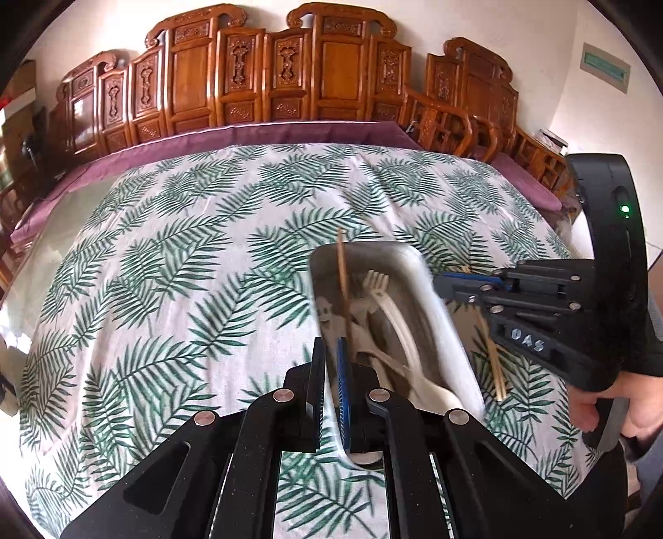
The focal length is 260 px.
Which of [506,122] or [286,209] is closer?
[286,209]

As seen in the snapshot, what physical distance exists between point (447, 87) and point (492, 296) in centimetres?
144.2

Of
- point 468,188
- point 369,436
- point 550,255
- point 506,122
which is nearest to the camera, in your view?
point 369,436

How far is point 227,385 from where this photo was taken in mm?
211

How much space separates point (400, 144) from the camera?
2.974 ft

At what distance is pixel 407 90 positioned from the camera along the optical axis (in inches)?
37.27

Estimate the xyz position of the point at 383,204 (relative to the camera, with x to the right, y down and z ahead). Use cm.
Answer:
(8.9, -13.2, 41.1)

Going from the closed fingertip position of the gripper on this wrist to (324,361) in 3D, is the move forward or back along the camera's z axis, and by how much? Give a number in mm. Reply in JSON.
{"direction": "back", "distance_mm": 27}

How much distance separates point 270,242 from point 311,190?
145 mm

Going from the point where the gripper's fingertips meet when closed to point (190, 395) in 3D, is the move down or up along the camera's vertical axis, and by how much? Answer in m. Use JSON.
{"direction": "down", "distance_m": 0.073}

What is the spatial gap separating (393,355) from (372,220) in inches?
8.67

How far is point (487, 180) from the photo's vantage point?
1.858ft

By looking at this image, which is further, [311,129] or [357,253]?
[311,129]

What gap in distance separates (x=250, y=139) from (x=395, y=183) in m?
0.661

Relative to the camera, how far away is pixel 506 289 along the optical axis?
0.473 feet

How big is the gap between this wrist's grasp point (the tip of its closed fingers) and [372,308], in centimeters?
14.0

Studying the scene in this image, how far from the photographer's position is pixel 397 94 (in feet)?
3.221

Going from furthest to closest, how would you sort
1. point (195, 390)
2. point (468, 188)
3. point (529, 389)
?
point (468, 188) → point (529, 389) → point (195, 390)

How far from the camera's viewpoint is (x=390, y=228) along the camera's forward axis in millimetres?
372

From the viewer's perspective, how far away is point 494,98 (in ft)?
3.233

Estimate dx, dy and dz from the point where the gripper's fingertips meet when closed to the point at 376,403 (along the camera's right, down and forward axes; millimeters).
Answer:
(15, 5, -54)

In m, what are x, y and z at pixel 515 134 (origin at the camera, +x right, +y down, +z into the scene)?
(1.167, -0.939, 1.092)

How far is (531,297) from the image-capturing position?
11.7cm

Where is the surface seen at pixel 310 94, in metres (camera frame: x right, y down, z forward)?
(-0.097, -0.864, 0.941)

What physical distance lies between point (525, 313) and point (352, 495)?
192 mm

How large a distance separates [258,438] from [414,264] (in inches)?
9.72
